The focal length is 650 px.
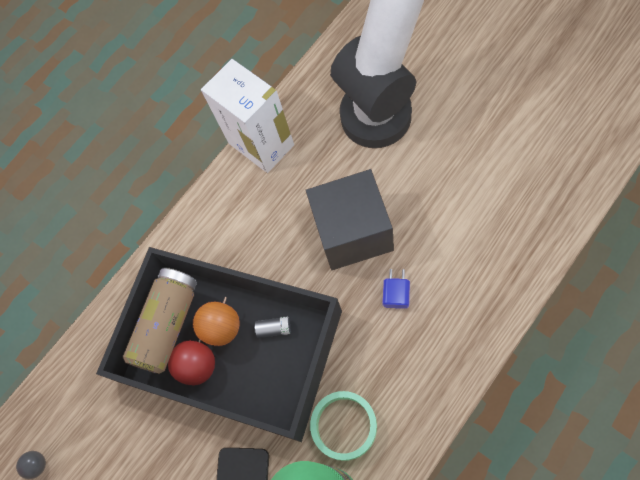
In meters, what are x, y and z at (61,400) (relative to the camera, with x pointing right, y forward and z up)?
(-0.396, 0.998, -0.246)

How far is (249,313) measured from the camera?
100.6 cm

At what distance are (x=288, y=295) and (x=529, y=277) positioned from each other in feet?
1.19

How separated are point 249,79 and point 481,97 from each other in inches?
15.62

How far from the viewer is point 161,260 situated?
3.331 ft

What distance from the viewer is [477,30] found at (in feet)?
3.74

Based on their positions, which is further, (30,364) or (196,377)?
(30,364)

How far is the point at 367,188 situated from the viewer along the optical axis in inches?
37.52

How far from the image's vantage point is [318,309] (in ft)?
3.26

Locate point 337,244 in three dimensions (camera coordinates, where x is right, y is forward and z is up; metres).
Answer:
(0.025, 0.928, -0.006)

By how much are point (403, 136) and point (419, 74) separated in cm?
12.4

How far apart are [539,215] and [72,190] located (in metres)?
1.36

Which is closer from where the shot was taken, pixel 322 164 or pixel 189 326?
pixel 189 326

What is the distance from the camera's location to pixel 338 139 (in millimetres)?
1098

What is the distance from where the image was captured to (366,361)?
961 mm

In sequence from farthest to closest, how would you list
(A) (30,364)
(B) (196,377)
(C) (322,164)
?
1. (A) (30,364)
2. (C) (322,164)
3. (B) (196,377)

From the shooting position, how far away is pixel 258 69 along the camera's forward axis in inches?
76.00
